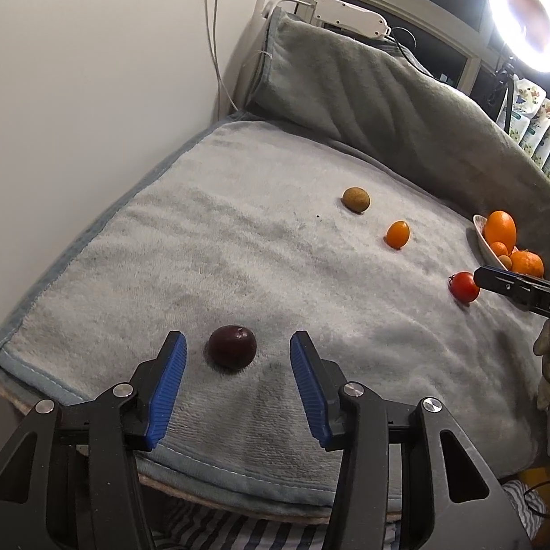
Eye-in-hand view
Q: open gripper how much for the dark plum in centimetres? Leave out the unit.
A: 2.5
